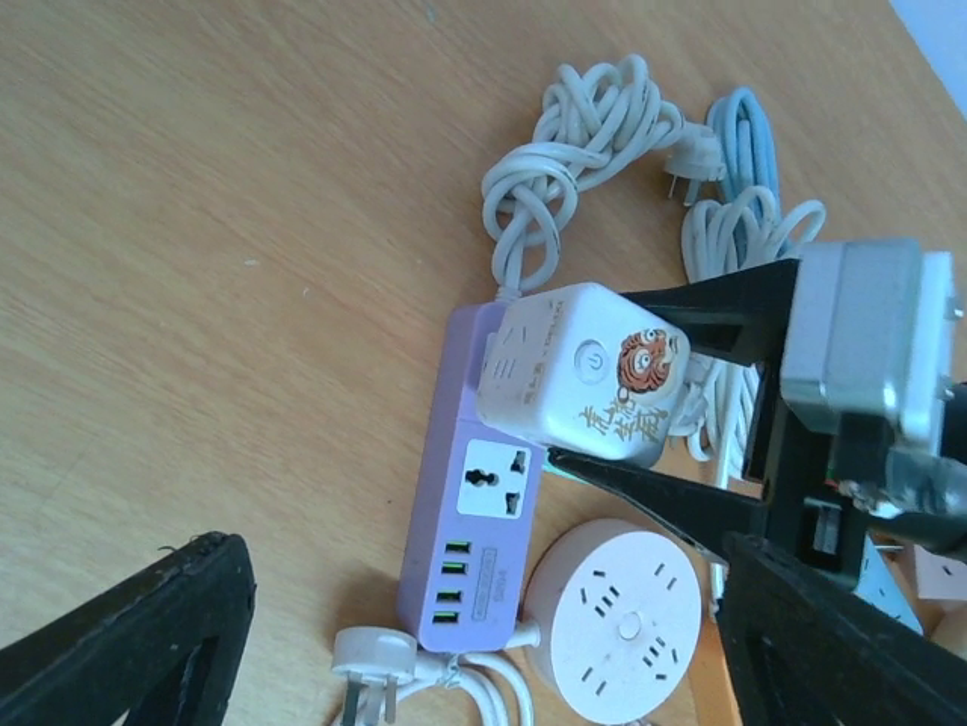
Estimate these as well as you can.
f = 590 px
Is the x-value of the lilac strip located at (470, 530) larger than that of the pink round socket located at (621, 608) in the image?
no

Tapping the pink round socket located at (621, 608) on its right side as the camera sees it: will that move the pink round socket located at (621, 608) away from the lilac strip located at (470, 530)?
no

